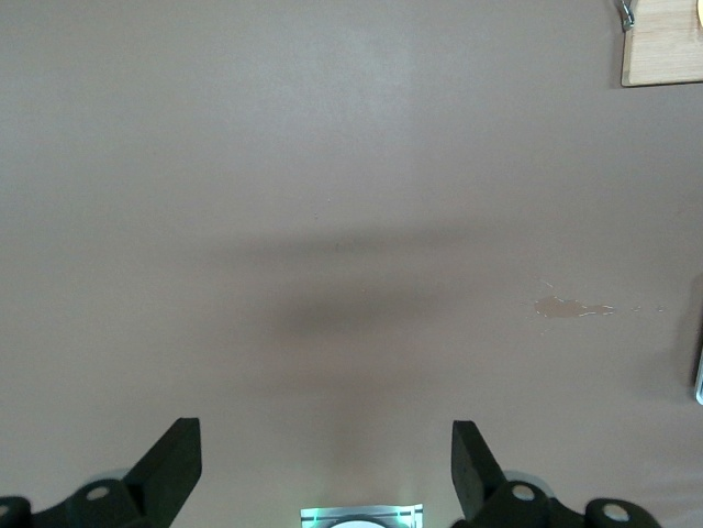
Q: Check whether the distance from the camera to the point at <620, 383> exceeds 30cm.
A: yes
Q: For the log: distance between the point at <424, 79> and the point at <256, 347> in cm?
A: approximately 40.5cm
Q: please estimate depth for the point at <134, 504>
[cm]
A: approximately 10.3cm
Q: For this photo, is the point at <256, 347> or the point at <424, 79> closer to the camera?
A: the point at <424, 79>
